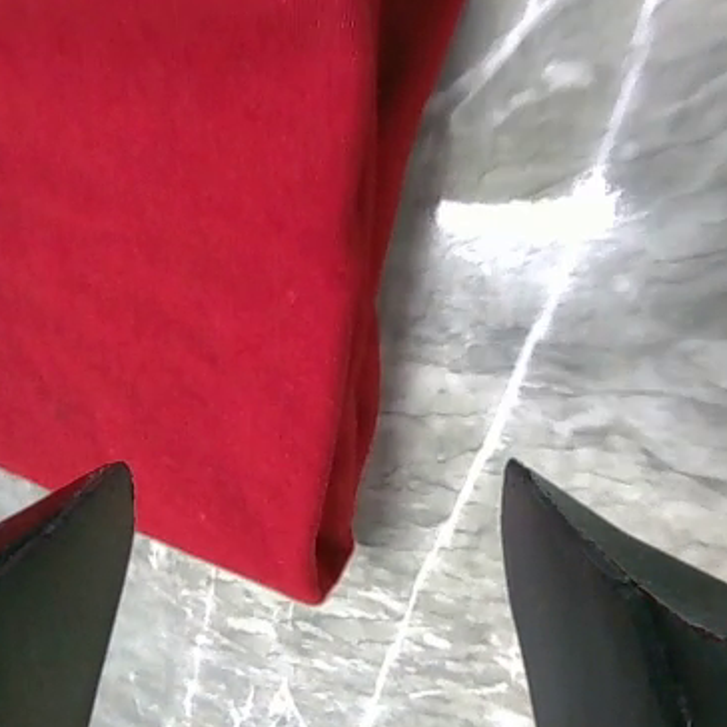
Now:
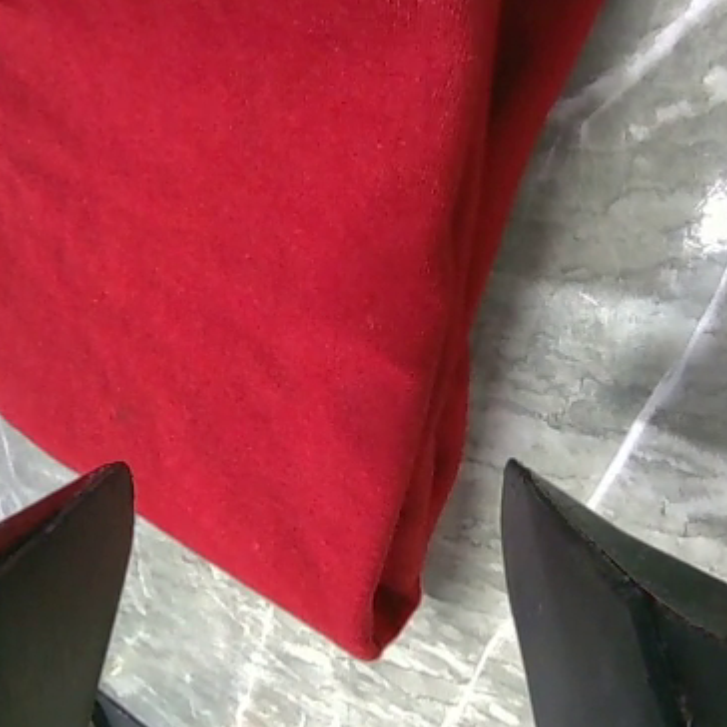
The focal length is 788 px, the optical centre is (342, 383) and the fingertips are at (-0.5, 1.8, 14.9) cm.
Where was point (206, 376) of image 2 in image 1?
[141, 365]
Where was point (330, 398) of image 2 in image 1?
[260, 369]
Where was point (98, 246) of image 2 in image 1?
[26, 256]
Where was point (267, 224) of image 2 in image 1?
[191, 219]
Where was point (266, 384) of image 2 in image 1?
[199, 364]
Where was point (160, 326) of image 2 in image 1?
[93, 324]
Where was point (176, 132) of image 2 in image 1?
[99, 145]
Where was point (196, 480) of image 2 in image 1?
[139, 464]
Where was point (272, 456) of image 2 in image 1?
[210, 429]
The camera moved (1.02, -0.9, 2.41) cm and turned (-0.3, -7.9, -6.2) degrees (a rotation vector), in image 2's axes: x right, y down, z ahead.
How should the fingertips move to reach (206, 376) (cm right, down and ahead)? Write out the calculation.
In image 1: (141, 365)
Lens distortion: small
Corrected for the turn = (141, 365) rotated by (0.3, 7.9, 6.2) degrees = (256, 346)
Disparity in x = 256 − 206 = 50 px
Pixels from centre = 256 − 342 = -86 px
Depth = (focal length × move right − pixels from centre × move ahead) / disparity = (788 × 1.02 − (-86) × 2.41) / 50 = (803.76 − (-207.26)) / 50 = 1011.02 / 50 = 20.2 cm
Right of the camera = (x − centre x) × depth / focal length = (206 − 342) × 20.2 / 788 = -3.5 cm
Down from the camera = (y − centre y) × depth / focal length = (376 − 383) × 20.2 / 788 = -0.2 cm
From the fingertips = (right, down, depth) − fingertips = (-3.5, -0.2, 20.2) − (-0.5, 1.8, 14.9) = (-3.0, -2.0, 5.3) cm
Is that point where the fingertips would close? no
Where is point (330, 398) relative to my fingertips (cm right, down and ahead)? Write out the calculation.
In image 1: (260, 369)
Lens distortion: small
Corrected for the turn = (260, 369) rotated by (0.3, 7.9, 6.2) degrees = (371, 362)
Disparity in x = 371 − 330 = 41 px
Pixels from centre = 371 − 342 = 29 px
Depth = (focal length × move right − pixels from centre × move ahead) / disparity = (788 × 1.02 − 29 × 2.41) / 41 = (803.76 − 69.89) / 41 = 733.87 / 41 = 17.9 cm
Right of the camera = (x − centre x) × depth / focal length = (330 − 342) × 17.9 / 788 = -0.3 cm
Down from the camera = (y − centre y) × depth / focal length = (398 − 383) × 17.9 / 788 = 0.3 cm
From the fingertips = (right, down, depth) − fingertips = (-0.3, 0.3, 17.9) − (-0.5, 1.8, 14.9) = (0.2, -1.5, 3.0) cm
Is that point where the fingertips would close? no
